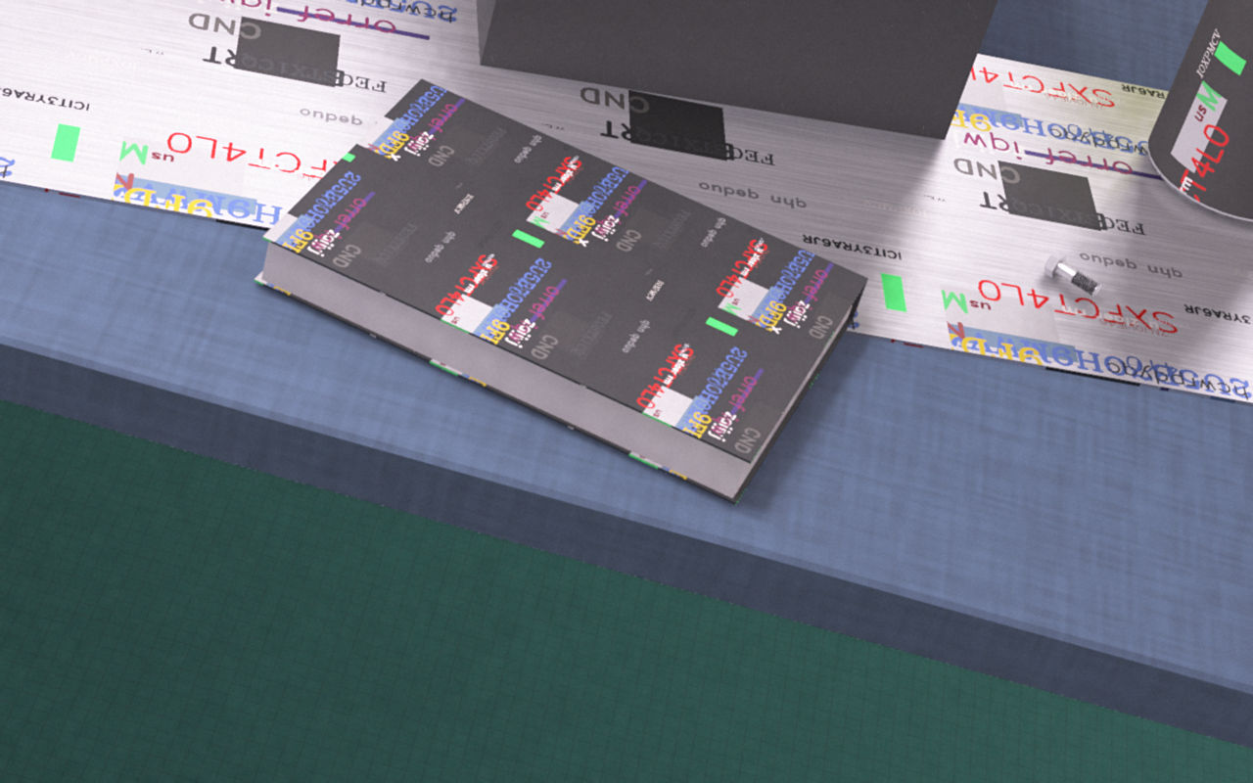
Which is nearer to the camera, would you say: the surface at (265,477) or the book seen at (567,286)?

the book seen at (567,286)

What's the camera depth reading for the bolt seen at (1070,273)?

1.122 metres from the camera.

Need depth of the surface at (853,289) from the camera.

Looks like 1.054 metres.

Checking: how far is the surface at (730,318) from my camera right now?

Close to 1.022 metres.

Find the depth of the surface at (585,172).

The surface at (585,172) sits about 1.070 metres away.

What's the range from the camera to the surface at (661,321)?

It's roughly 1.010 metres from the lens.

